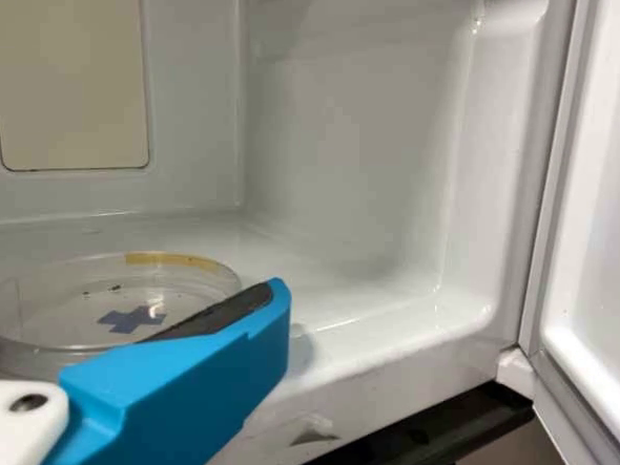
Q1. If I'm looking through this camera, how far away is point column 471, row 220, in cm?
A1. 20.8 centimetres

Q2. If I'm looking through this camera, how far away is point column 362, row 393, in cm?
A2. 15.4 centimetres

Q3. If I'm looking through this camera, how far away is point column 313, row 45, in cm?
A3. 30.8 centimetres

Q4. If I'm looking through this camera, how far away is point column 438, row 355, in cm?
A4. 17.0 centimetres

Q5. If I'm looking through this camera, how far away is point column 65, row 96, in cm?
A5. 31.8 centimetres

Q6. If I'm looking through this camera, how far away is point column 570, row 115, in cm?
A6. 16.6 centimetres

